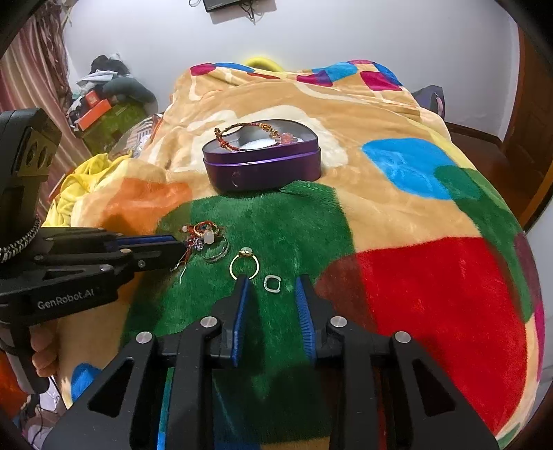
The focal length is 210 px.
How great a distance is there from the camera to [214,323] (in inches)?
2.92

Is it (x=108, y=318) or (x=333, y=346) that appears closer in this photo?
(x=333, y=346)

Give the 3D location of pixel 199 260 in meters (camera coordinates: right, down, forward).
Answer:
(-0.047, 0.022, 0.139)

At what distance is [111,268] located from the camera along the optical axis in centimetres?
9.0

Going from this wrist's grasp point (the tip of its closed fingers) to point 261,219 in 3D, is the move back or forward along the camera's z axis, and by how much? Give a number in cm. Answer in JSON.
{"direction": "forward", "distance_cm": 2.3}

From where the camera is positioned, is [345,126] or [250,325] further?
[345,126]

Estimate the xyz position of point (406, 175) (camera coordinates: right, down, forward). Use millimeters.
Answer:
(117, -46, 152)

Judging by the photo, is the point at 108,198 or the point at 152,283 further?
the point at 108,198

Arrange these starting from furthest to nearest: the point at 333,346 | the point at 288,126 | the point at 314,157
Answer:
1. the point at 288,126
2. the point at 314,157
3. the point at 333,346

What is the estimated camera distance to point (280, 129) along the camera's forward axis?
0.210 m

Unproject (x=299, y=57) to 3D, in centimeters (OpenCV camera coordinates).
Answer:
(19.1, -108.4, 101.8)

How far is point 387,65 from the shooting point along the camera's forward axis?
0.906 m

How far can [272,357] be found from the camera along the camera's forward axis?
0.090 metres

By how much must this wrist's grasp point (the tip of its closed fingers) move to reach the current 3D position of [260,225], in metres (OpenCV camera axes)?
(-0.008, -0.039, 0.020)

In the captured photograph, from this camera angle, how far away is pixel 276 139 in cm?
20.0

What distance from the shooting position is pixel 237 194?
7.12 inches

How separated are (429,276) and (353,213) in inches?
2.46

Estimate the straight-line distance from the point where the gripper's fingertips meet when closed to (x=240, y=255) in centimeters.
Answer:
2.8

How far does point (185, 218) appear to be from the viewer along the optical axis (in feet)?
0.566

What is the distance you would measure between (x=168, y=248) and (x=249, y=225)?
6.0cm

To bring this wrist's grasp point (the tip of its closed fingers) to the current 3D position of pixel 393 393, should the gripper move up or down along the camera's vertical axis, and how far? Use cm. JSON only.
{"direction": "down", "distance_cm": 1.9}

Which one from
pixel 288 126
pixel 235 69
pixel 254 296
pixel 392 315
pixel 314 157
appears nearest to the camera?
pixel 392 315

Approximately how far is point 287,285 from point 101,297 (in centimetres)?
10.1

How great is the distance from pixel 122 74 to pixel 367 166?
1.923 meters

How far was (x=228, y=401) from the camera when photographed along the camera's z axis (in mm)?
74

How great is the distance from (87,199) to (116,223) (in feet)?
0.240

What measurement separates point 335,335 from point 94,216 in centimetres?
21.7
